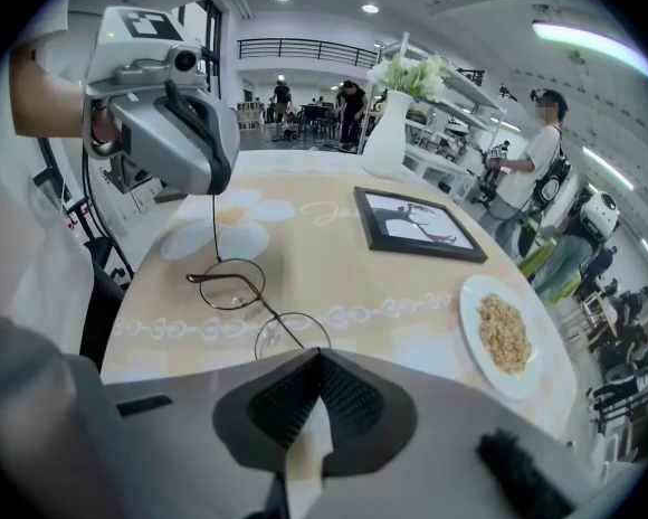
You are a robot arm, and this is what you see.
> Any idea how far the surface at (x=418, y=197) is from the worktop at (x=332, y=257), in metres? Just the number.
0.296
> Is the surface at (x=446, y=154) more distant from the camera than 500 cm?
Nope.
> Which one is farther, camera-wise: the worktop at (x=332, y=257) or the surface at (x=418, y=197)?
surface at (x=418, y=197)
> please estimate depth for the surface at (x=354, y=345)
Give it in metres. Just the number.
0.117
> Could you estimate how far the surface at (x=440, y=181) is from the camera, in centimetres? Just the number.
247.8
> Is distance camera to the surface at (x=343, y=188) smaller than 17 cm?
Nope.
